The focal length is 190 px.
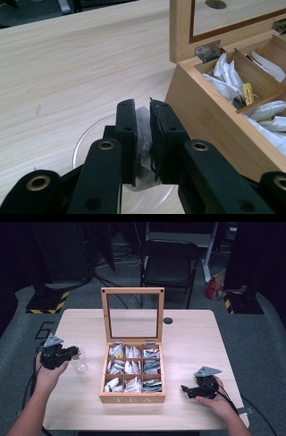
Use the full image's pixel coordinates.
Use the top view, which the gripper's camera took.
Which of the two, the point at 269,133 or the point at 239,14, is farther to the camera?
the point at 239,14

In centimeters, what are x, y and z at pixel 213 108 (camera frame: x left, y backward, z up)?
(-6.8, -19.7, -0.1)

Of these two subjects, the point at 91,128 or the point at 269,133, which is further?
the point at 91,128

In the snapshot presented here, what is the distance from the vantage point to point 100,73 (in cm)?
30.3

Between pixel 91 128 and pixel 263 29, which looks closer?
pixel 91 128

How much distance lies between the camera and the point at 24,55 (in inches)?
12.30

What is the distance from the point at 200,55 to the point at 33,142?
0.225m

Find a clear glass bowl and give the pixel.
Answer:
(89, 137)

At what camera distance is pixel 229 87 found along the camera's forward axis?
0.201 meters

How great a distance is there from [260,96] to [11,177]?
0.292 meters

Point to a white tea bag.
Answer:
(142, 134)

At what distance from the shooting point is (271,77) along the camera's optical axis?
8.69 inches

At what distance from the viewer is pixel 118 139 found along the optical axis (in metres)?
0.080

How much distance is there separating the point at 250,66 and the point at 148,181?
20.3 centimetres

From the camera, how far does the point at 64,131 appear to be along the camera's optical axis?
0.777 ft

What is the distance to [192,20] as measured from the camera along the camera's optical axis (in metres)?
0.207

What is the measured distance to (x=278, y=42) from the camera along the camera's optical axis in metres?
0.267

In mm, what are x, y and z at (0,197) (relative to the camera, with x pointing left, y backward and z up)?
(146, -185, -93)

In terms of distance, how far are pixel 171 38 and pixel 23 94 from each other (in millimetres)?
215
